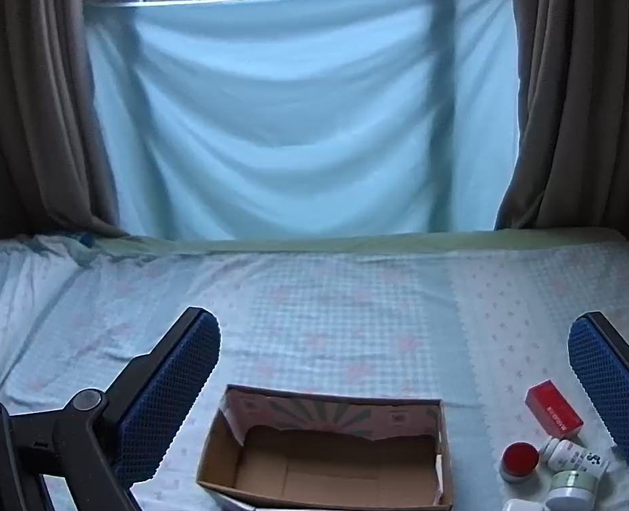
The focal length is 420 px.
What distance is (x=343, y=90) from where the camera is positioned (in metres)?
1.049

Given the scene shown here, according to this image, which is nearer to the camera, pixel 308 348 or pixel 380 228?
pixel 308 348

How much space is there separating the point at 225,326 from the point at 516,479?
1.977 feet

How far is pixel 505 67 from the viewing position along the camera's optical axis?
94.1 centimetres

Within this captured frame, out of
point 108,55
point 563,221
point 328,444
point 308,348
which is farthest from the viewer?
point 108,55

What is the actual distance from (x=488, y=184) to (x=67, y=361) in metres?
1.203

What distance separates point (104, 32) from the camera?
1.036 m

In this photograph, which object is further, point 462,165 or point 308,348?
point 462,165

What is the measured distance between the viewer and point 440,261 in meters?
0.909

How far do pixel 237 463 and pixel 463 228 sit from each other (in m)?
0.965

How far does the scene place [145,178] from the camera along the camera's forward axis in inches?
51.28

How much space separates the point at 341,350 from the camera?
0.751 metres

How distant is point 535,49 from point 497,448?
81.3cm

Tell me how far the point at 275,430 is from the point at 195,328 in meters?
0.567

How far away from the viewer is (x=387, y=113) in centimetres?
106.6

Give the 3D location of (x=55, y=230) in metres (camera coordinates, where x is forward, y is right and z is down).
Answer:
(1.136, -0.831, -0.045)

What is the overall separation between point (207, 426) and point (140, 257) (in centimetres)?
57.6

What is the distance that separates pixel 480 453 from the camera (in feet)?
1.762

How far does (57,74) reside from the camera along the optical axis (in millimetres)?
933

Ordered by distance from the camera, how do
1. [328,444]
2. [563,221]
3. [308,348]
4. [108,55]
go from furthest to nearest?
[108,55] > [563,221] > [308,348] > [328,444]

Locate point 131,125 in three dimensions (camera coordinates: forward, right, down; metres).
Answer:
(1.205, -0.605, -0.387)

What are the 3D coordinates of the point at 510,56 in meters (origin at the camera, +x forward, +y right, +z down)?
(0.922, 0.507, -0.524)

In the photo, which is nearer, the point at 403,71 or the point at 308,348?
the point at 308,348
